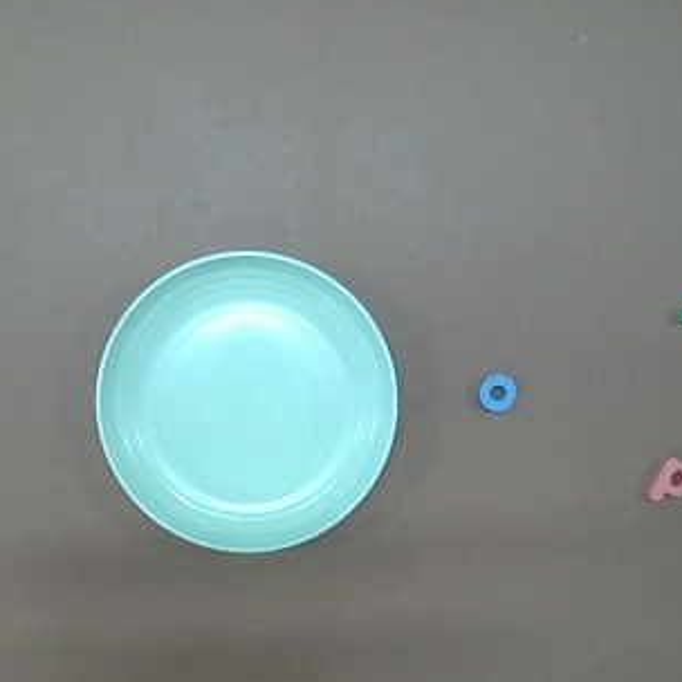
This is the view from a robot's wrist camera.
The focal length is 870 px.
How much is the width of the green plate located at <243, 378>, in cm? I'd say 19.5 cm.
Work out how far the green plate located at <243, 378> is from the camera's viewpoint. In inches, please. Approximately 22.9 in.
